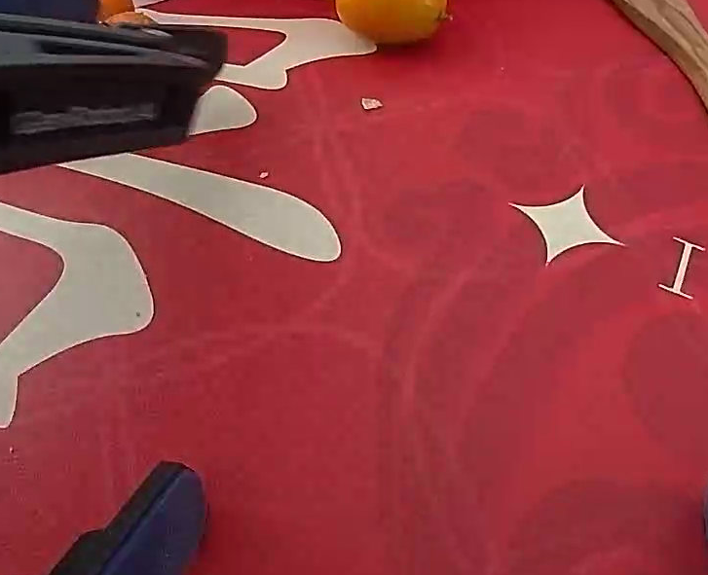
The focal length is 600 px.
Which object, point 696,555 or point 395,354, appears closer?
point 696,555

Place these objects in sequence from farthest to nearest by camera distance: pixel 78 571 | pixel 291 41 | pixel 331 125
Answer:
pixel 291 41 > pixel 331 125 > pixel 78 571

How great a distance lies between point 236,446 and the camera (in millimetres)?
123

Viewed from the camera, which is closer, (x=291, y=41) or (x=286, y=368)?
(x=286, y=368)

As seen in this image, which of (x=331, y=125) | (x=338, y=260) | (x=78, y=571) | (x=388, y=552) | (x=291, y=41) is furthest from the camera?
(x=291, y=41)

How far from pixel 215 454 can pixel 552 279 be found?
86 mm

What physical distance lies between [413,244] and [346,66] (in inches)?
3.26

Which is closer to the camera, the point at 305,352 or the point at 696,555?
the point at 696,555

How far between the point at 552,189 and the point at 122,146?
0.108 m

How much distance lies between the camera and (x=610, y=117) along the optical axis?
167mm

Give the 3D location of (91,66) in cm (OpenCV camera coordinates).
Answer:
(-4.6, -3.7, 9.1)

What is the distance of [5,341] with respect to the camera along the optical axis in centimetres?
14.9

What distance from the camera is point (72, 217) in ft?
0.564

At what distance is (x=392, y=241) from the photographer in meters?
0.149

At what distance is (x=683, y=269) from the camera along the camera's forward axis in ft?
0.435

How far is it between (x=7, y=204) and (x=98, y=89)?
0.118 metres

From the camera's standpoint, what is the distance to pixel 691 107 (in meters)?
0.167

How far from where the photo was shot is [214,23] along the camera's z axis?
22.7cm

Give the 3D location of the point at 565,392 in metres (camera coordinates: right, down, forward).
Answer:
(0.044, 0.022, 0.120)

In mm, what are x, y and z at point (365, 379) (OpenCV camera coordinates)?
(2, 20, 128)

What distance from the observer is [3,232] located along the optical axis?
17.5 centimetres

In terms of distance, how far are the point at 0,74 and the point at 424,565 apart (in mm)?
110

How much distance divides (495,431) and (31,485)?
10.8 cm
